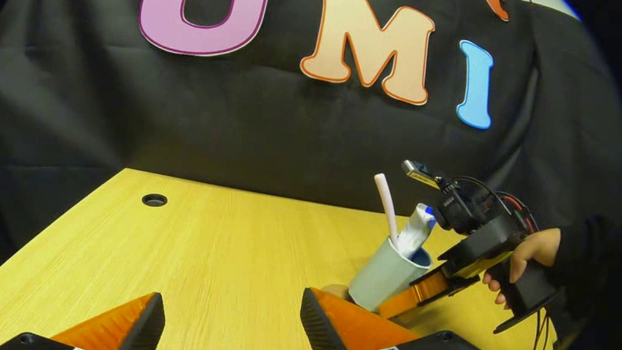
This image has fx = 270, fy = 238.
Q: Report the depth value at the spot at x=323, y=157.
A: Around 665 millimeters.
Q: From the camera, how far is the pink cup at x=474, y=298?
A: The camera can't see the pink cup from here.
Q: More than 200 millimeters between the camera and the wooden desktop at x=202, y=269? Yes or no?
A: Yes
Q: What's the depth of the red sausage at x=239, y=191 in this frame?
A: This photo doesn't show any red sausage.
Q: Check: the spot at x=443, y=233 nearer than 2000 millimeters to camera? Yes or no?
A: Yes
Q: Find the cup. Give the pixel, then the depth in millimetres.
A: x=387, y=273, 321 millimeters
